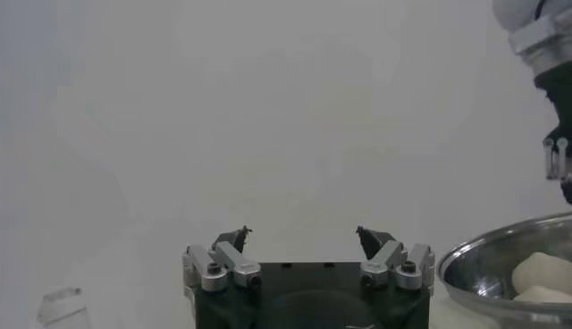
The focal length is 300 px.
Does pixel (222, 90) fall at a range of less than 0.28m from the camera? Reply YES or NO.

NO

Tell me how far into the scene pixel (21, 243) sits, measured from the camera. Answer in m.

about 0.594m

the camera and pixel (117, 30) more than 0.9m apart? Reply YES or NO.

NO

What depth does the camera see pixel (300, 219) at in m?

about 0.620m

